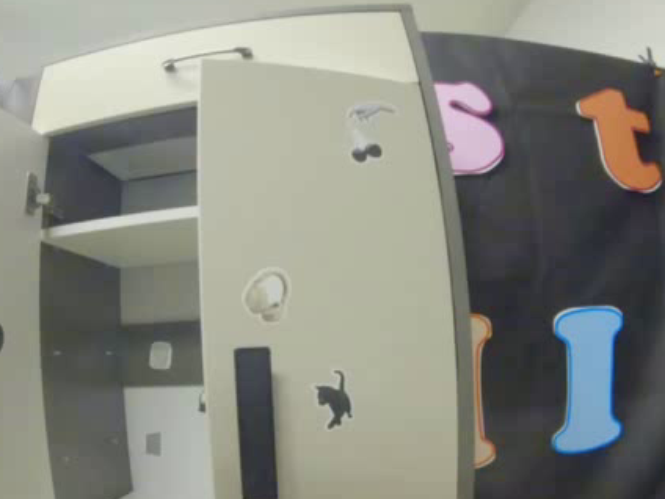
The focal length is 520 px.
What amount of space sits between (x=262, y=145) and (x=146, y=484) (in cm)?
65.5

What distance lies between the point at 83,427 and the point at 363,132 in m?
0.565

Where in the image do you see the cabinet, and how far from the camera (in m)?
[154,248], 0.693 m

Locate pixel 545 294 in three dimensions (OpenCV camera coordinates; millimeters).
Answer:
(401, 78, 887)

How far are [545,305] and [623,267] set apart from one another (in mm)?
209

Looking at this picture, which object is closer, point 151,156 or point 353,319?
point 353,319

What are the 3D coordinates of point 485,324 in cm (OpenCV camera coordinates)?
(27.9, 14.3, 87.4)

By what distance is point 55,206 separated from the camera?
23.31 inches

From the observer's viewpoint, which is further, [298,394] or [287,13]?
[287,13]

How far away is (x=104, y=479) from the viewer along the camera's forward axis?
617 millimetres

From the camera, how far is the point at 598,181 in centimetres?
94.1

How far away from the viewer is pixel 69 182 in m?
0.639

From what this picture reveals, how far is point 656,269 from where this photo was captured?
89.9 centimetres

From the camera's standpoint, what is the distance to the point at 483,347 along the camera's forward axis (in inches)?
34.05

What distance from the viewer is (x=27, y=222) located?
1.712 feet

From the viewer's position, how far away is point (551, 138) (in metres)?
0.963

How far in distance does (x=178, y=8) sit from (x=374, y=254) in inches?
90.11
